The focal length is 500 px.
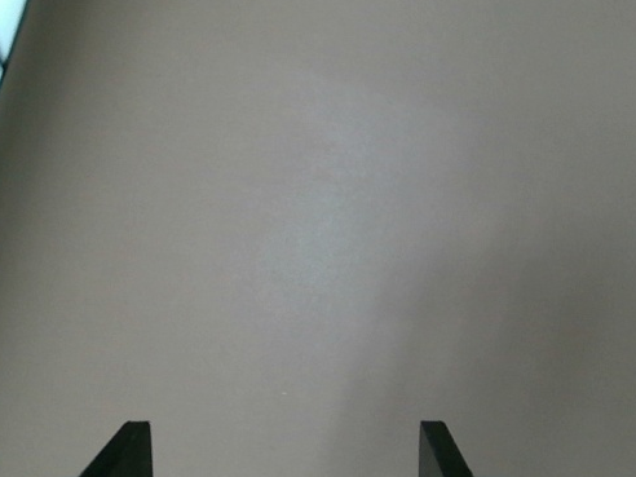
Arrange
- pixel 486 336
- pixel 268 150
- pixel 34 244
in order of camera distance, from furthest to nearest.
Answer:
pixel 34 244
pixel 268 150
pixel 486 336

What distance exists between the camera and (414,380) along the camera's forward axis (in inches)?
15.83

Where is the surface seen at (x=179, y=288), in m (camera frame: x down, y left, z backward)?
(0.044, 0.120, -0.434)

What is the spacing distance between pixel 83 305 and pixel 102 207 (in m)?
0.09

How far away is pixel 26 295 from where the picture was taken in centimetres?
45.4

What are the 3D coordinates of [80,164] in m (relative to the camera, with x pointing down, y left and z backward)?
(-0.066, 0.214, -0.450)

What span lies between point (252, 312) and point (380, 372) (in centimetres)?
11.7

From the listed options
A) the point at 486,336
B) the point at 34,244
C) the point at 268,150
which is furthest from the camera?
the point at 34,244

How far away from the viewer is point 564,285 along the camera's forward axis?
38.8 cm

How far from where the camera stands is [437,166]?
405 mm

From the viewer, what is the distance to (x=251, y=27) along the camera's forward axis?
1.415 feet

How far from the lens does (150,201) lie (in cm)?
44.0

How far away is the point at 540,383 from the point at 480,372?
0.152 ft

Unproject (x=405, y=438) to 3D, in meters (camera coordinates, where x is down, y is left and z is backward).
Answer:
(0.162, -0.070, -0.401)

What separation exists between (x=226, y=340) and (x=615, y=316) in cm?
31.1

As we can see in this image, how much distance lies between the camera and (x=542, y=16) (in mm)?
396

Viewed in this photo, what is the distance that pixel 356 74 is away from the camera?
0.42m

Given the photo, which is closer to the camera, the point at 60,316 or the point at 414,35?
the point at 414,35

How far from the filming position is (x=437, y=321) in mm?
401

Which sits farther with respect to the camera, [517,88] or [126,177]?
[126,177]

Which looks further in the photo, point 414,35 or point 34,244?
point 34,244

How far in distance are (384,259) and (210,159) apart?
17.2 centimetres

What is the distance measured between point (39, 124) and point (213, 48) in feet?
0.58
